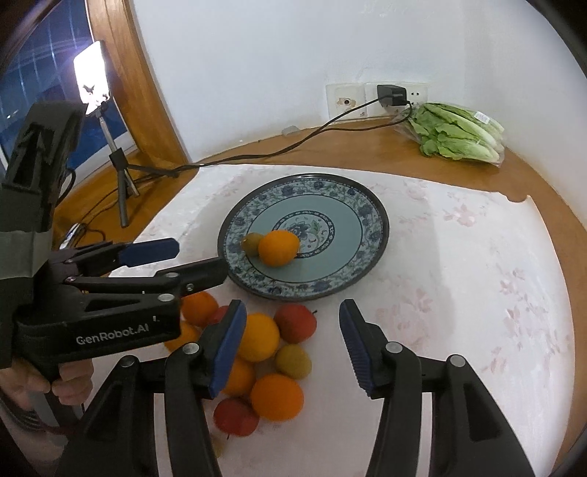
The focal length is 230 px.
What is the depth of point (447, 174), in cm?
27.8
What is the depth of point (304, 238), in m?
0.230
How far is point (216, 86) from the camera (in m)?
0.345
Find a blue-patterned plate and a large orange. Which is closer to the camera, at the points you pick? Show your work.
Blue-patterned plate: pixel (339, 221), depth ≈ 23.7 cm
Large orange: pixel (280, 246), depth ≈ 19.4 cm
Comparison: 19.4 < 23.7
Closer to the camera: large orange
